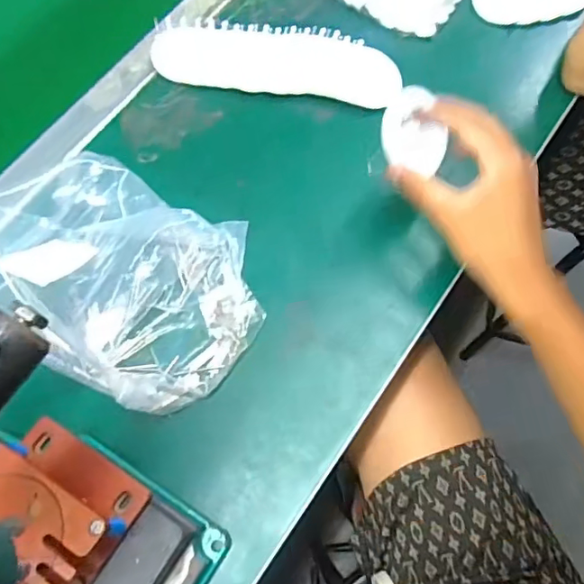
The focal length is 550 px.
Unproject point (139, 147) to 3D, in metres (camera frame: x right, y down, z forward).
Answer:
(-0.138, -0.131, 0.505)

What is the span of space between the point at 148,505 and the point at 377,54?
424mm

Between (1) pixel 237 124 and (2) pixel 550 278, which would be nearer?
(2) pixel 550 278

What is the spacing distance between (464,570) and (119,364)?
357mm

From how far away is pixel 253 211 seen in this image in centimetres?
47.9

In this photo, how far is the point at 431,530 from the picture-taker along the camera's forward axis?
1.657 feet

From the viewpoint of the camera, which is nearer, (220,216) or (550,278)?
(550,278)

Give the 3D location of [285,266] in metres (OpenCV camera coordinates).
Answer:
(-0.005, -0.021, 0.460)

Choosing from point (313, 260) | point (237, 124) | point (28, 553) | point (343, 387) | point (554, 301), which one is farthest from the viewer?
point (237, 124)

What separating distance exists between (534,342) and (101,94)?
0.451 metres

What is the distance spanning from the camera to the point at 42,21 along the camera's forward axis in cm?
60.5

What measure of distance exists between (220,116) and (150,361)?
239 mm

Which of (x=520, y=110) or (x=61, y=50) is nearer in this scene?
(x=520, y=110)

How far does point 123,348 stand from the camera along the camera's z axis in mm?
432

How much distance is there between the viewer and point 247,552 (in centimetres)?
37.4

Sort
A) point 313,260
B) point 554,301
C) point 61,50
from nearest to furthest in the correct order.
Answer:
point 554,301 → point 313,260 → point 61,50

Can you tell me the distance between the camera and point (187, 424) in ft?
1.369

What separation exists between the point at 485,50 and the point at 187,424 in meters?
0.449

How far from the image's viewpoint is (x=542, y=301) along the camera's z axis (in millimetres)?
362

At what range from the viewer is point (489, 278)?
1.231ft

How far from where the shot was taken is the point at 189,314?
44.6 centimetres

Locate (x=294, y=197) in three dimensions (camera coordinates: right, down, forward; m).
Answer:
(0.002, -0.083, 0.485)

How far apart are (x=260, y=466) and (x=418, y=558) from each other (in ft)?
0.725
